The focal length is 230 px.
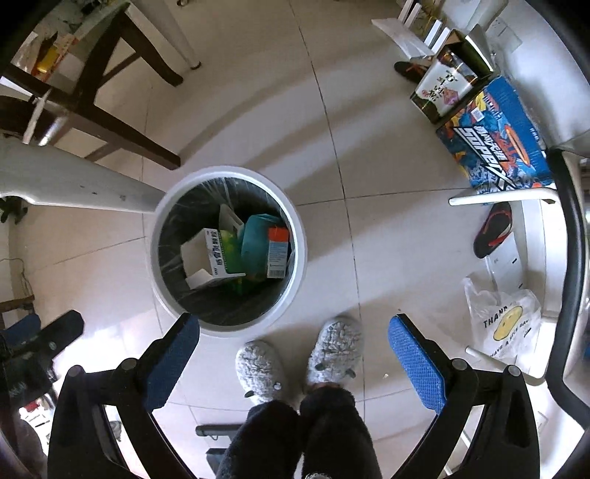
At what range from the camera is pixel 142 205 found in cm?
33.6

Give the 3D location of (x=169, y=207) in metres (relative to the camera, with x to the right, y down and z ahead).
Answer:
(-0.186, -0.066, 0.304)

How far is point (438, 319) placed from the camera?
0.530 m

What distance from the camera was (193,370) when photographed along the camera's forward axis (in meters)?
0.579

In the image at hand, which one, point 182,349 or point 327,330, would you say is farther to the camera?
point 327,330

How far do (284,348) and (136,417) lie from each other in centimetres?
55.3

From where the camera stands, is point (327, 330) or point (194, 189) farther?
point (327, 330)

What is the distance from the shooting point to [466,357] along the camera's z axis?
524 mm

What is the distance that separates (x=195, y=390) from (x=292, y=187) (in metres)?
0.678

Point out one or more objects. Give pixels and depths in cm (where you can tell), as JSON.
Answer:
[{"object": "trash bin", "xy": [301, 236], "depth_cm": 28.3}, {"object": "tiled floor", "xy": [387, 236], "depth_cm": 53.5}, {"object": "white carton", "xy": [207, 258], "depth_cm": 33.4}, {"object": "blue printed box", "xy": [494, 136]}, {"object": "plastic bag", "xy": [503, 324]}]

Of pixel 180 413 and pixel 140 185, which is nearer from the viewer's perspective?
pixel 140 185

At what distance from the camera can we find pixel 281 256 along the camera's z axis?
374mm

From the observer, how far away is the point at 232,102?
0.553m

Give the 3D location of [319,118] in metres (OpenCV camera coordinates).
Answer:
(0.074, -0.361, 0.538)

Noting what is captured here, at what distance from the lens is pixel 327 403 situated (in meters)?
0.388

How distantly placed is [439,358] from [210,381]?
688mm

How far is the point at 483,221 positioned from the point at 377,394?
2.035 feet

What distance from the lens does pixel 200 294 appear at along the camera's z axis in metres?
0.366
